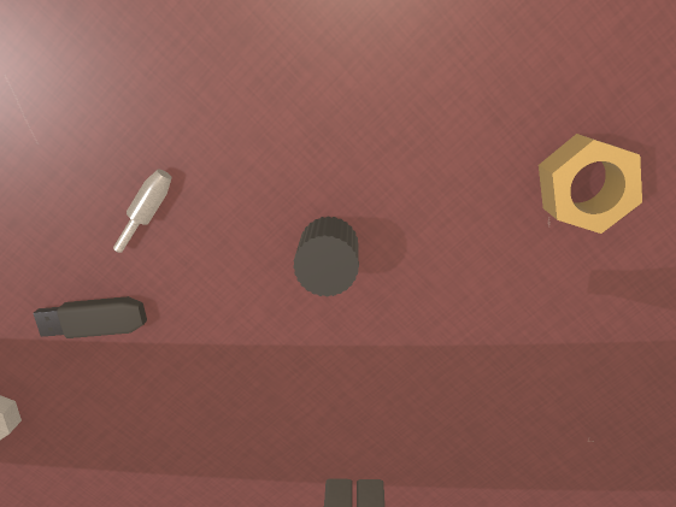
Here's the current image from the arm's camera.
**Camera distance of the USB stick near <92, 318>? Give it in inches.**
about 9.3 in

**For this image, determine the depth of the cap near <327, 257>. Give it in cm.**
about 20.6 cm

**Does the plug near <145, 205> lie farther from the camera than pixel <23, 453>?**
nope

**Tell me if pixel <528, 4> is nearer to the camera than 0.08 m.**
nope

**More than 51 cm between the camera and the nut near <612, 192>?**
nope

